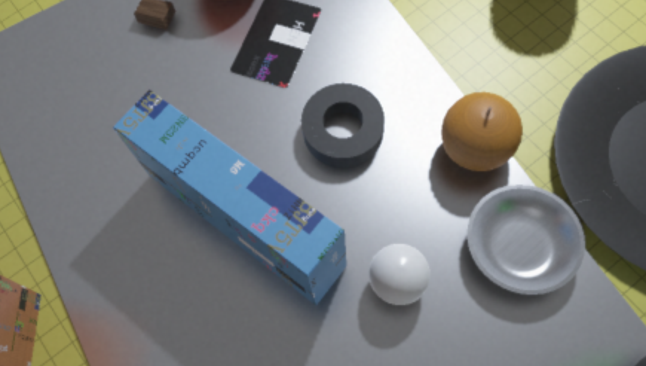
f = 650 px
- I wonder if the surface at (3, 88) is further away from the camera than the surface at (224, 332). (Y/N)
= Y.
- What depth does the camera see the ball seen at (400, 274) at (meters)? Roughly is fine. Just the number.
= 0.45
- How long would a straight line from the ball seen at (400, 274) to the box seen at (235, 197) be (meters)? Roughly is fine. Just the number.
= 0.12
- Ranking the box seen at (235, 197) and the surface at (184, 277) by distance from the camera, which comes out farther?
= surface at (184, 277)
- Estimate how far from the lens the surface at (480, 142) is. Measure in meters. Roughly is fine. Just the number.
= 0.47
- What distance is the surface at (483, 98) from the camera at (meters)? Roughly is fine. Just the number.
= 0.48
- Camera-to-surface at (210, 158) range (meters)? Roughly is fine. Just the number.
= 0.43
